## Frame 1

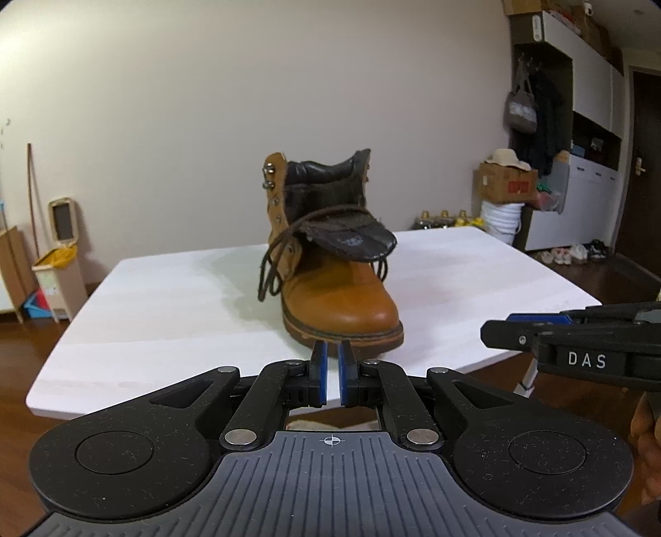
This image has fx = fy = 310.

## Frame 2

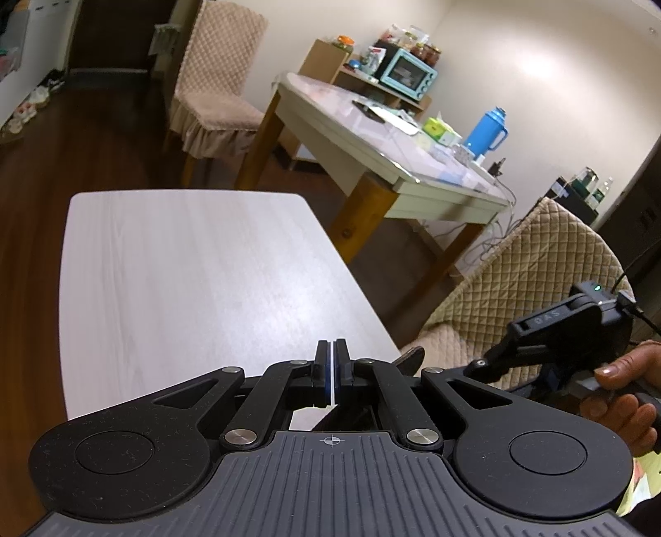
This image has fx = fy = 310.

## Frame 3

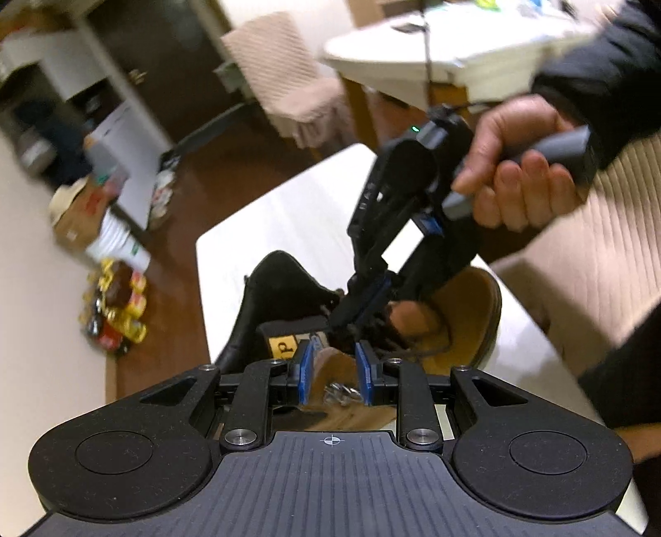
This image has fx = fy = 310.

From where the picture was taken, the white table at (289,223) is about 0.5 metres away.
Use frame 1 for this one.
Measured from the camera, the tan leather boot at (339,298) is 0.3 metres away.
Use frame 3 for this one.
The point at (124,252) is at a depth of 1.7 metres.
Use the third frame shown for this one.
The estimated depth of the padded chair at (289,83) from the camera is 1.5 metres.
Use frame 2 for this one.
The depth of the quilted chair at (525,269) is 0.8 metres.
